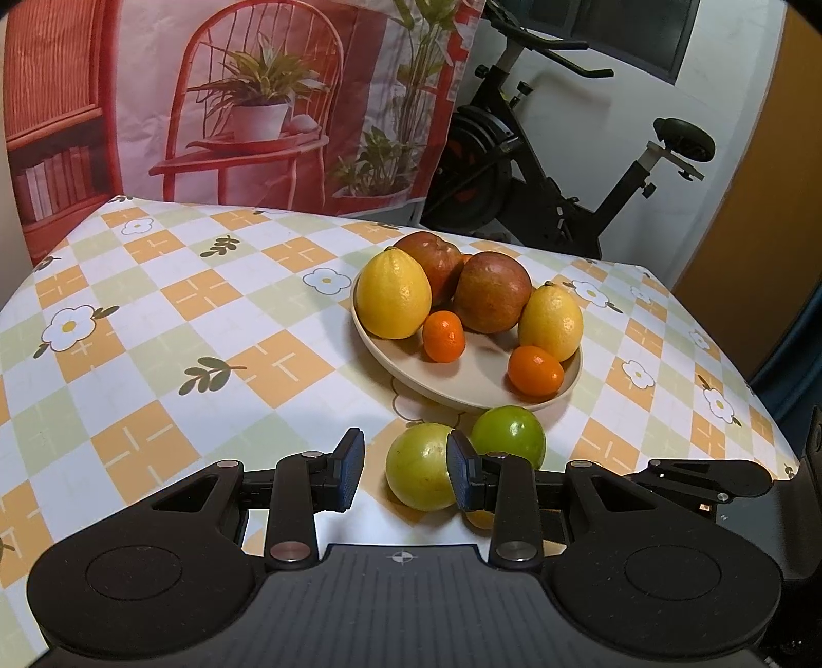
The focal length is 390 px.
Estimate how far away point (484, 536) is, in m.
0.200
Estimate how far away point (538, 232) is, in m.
1.269
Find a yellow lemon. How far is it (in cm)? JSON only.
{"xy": [392, 295], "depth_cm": 26.3}
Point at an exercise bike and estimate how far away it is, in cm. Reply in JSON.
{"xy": [475, 188], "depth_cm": 131.7}
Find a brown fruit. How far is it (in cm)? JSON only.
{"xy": [494, 288], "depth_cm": 28.7}
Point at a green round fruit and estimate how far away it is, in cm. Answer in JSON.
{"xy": [512, 430], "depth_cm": 20.8}
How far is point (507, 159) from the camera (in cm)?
119.5
